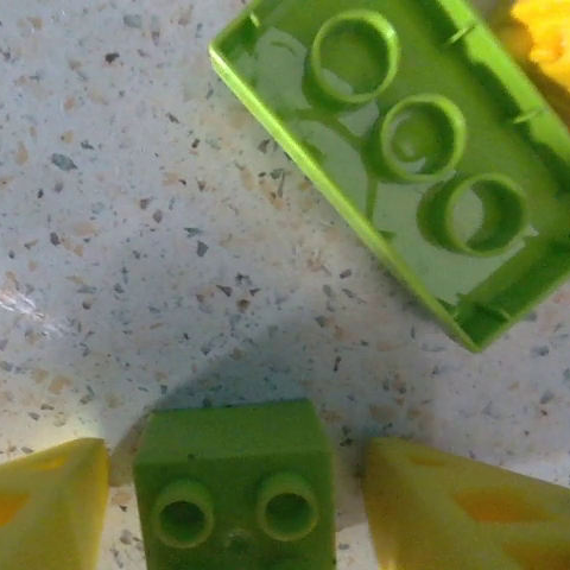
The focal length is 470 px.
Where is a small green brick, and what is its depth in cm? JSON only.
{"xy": [232, 475], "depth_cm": 7.3}
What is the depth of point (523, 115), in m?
0.070
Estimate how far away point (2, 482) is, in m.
0.071
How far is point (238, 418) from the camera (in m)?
0.085
